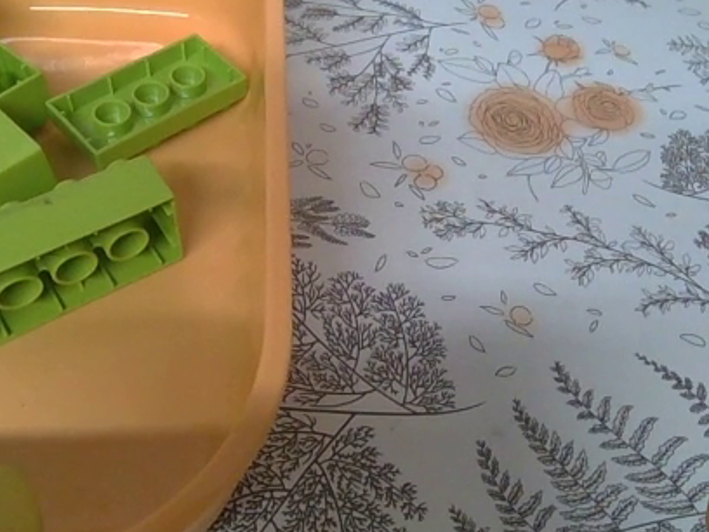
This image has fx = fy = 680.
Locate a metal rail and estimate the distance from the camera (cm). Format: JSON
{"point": null, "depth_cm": null}
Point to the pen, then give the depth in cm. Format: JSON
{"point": null, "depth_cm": null}
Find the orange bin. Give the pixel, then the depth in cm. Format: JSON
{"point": [66, 393], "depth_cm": 19.2}
